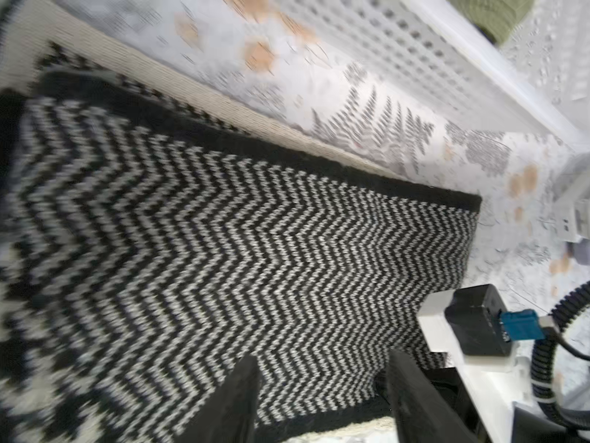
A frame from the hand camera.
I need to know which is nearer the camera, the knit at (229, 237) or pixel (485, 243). The knit at (229, 237)
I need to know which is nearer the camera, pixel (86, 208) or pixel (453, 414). Pixel (453, 414)
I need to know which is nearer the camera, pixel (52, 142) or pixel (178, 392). Pixel (52, 142)
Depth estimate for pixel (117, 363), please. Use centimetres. 16.1 centimetres
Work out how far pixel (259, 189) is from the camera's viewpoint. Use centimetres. 18.2 centimetres
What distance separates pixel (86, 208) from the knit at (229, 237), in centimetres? 7.7 centimetres
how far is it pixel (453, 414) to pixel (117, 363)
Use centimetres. 18.1 centimetres
